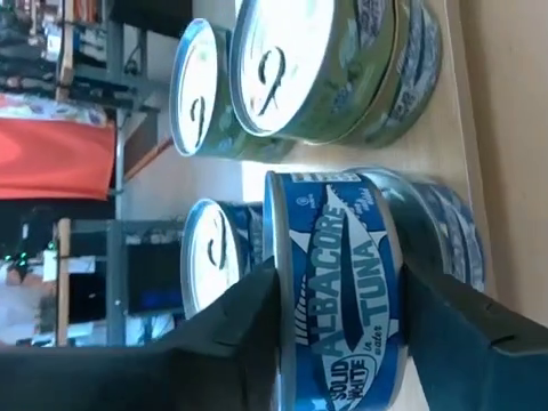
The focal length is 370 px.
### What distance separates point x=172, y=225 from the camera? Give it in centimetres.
292.5

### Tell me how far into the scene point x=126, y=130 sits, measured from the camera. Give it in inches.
186.1

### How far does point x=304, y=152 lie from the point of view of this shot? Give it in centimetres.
24.3

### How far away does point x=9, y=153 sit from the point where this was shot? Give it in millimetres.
3793

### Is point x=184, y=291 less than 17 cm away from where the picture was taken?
no

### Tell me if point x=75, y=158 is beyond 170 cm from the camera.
yes

